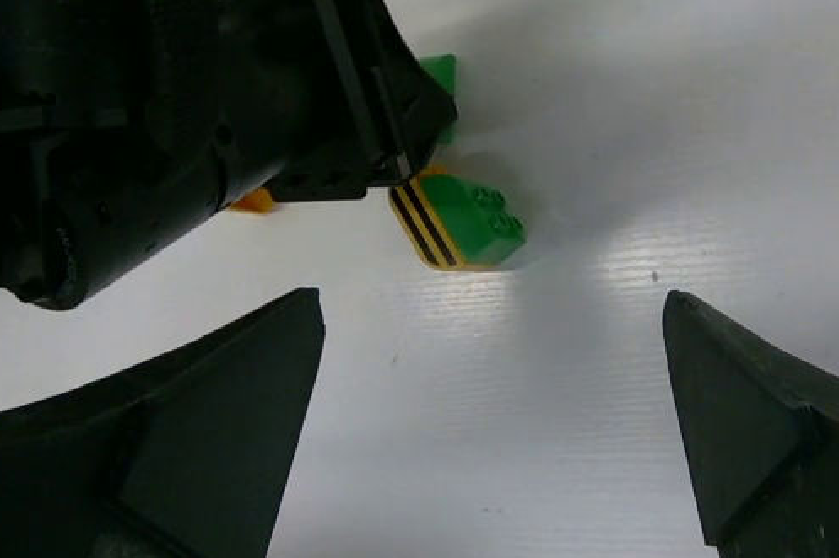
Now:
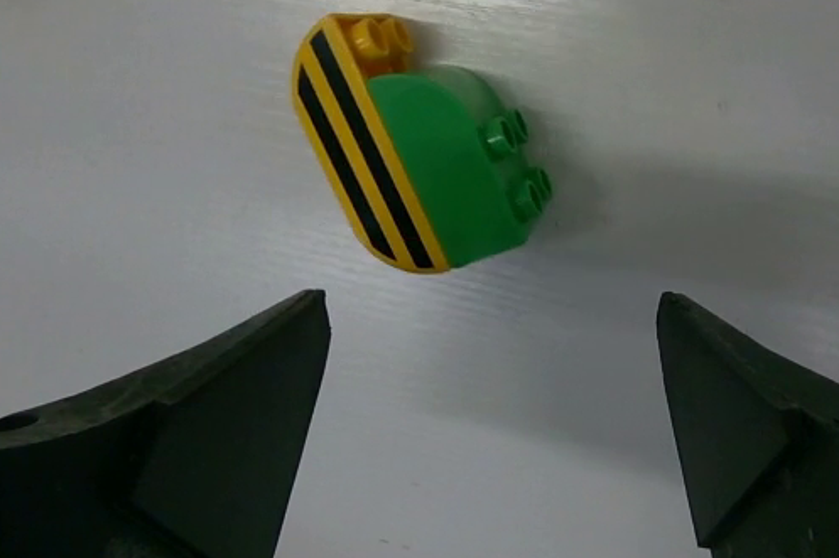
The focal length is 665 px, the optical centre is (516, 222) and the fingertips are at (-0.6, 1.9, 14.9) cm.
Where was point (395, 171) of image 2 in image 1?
[435, 220]
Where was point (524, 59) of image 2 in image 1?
[499, 171]
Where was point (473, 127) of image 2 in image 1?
[468, 192]
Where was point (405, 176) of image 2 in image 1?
[438, 220]
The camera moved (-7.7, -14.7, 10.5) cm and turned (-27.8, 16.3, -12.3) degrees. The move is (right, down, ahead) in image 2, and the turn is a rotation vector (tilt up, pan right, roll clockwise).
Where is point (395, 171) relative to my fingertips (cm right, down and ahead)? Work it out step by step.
In image 1: (435, 220)
Lens distortion: small
Corrected for the turn = (435, 220) rotated by (27.8, -16.3, 12.3) degrees = (243, -194)
Disparity in y = -194 - 171 = -365 px
Pixels from centre = -194 - 222 = -416 px
Depth = (focal length * move down - pixels from centre * move ahead) / disparity = (665 * (-14.7) - (-416) * 10.5) / (-365) = (-9775.5 - (-4368)) / (-365) = -5407.5 / (-365) = 14.8 cm
Right of the camera = (x - centre x) * depth / focal length = (395 - 516) * 14.8 / 665 = -2.7 cm
Down from the camera = (y - centre y) * depth / focal length = (171 - 222) * 14.8 / 665 = -1.1 cm
From the fingertips = (right, down, depth) - fingertips = (-2.7, -1.1, 14.8) - (-0.6, 1.9, 14.9) = (-2.1, -3.0, -0.1) cm
Would closing now pinch that exact spot? no
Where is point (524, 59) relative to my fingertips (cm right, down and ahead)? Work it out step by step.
In image 1: (499, 171)
Lens distortion: small
Corrected for the turn = (499, 171) rotated by (27.8, -16.3, 12.3) degrees = (334, -237)
Disparity in y = -237 - 59 = -296 px
Pixels from centre = -237 - 222 = -459 px
Depth = (focal length * move down - pixels from centre * move ahead) / disparity = (665 * (-14.7) - (-459) * 10.5) / (-296) = (-9775.5 - (-4819.5)) / (-296) = -4956 / (-296) = 16.7 cm
Right of the camera = (x - centre x) * depth / focal length = (524 - 516) * 16.7 / 665 = 0.2 cm
Down from the camera = (y - centre y) * depth / focal length = (59 - 222) * 16.7 / 665 = -4.1 cm
From the fingertips = (right, down, depth) - fingertips = (0.2, -4.1, 16.7) - (-0.6, 1.9, 14.9) = (0.8, -6.0, 1.8) cm
Would closing now pinch that exact spot? no
